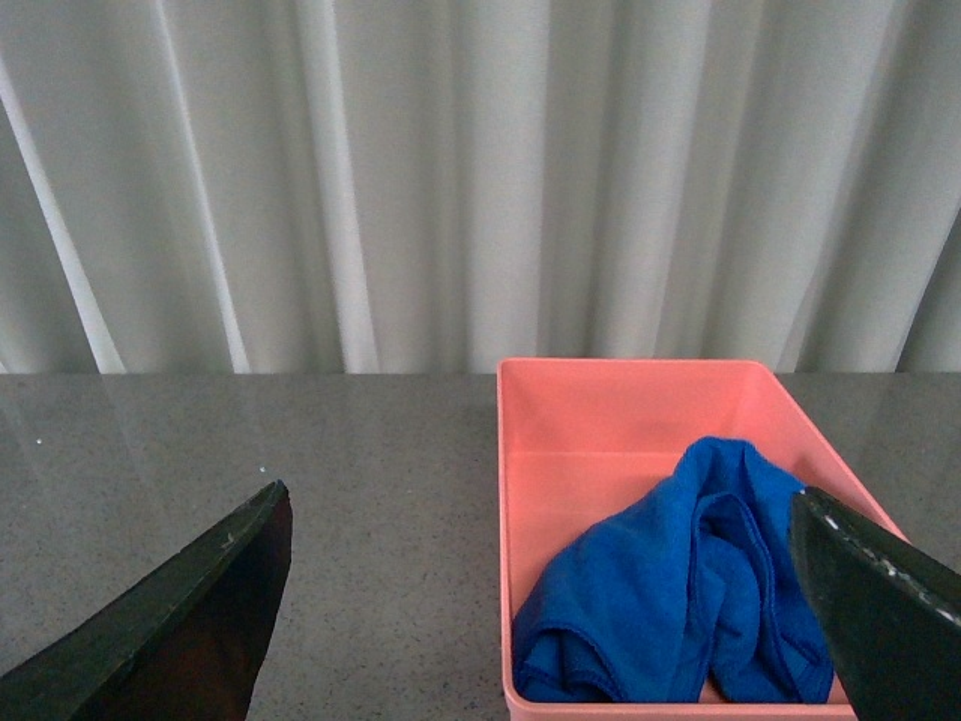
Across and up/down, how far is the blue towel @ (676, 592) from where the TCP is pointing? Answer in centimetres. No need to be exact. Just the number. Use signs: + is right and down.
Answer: (11, 23)
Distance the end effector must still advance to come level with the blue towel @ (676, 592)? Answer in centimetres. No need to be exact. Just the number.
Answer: 17
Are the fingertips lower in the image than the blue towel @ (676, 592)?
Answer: no
